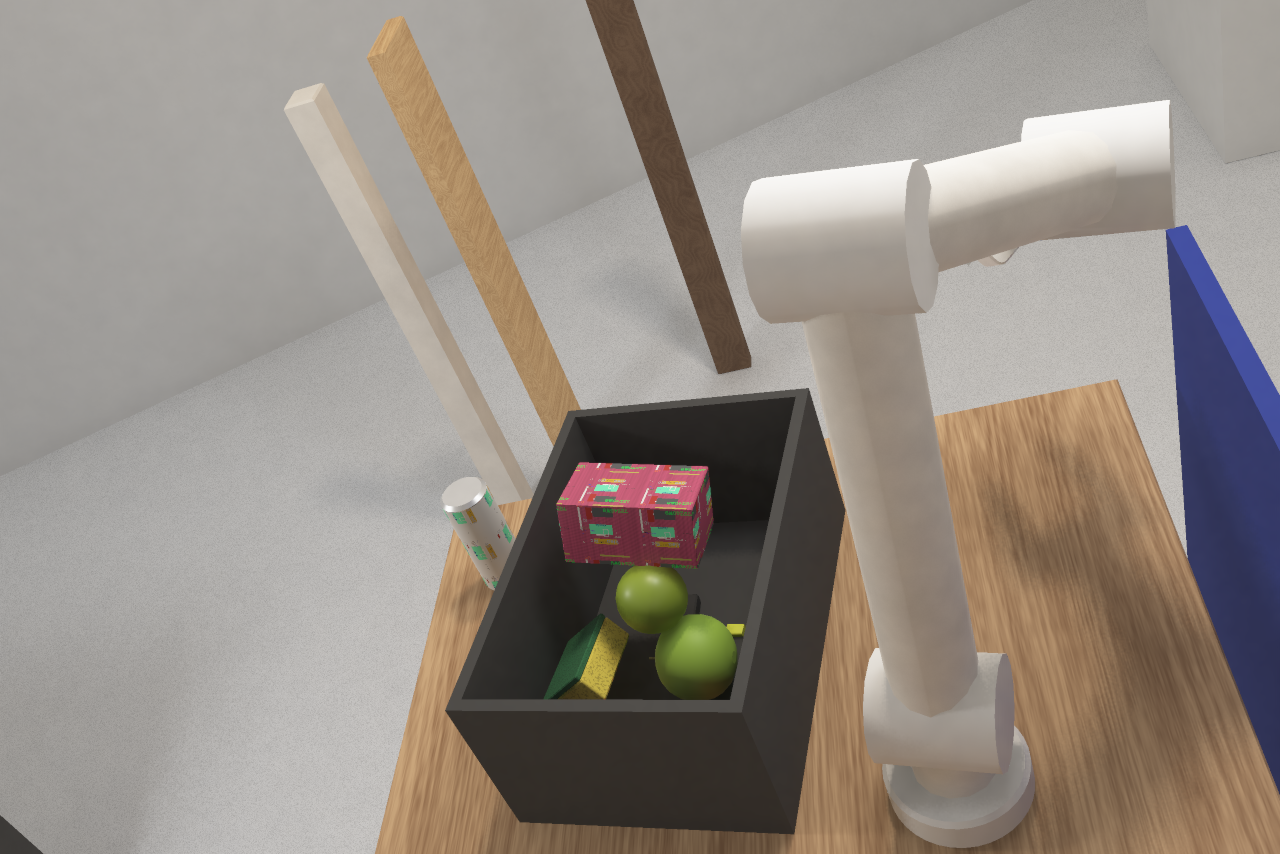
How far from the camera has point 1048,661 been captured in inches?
42.82

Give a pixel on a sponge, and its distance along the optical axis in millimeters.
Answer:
[589,662], 1141 millimeters

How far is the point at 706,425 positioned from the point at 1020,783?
462mm

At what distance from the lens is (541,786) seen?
42.62 inches

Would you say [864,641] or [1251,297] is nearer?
[864,641]

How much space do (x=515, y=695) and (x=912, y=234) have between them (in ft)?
1.999

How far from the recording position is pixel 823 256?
0.714m

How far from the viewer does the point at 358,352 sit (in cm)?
369.7

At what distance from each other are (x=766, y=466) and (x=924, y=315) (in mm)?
1804

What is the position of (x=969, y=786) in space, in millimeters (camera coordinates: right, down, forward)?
(258, 281, 968)

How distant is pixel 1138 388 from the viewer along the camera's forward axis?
2553mm

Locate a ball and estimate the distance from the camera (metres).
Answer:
[651, 598], 1.112 metres

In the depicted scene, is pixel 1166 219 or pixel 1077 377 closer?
pixel 1166 219

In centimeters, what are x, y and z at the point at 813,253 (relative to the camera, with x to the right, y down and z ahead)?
(10.0, -10.0, 71.7)

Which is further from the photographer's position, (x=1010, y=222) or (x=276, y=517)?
(x=276, y=517)

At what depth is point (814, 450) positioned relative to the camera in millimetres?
1206

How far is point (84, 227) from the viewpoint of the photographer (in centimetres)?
350.6

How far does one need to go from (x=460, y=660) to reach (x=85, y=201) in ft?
8.837

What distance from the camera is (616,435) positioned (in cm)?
129.5
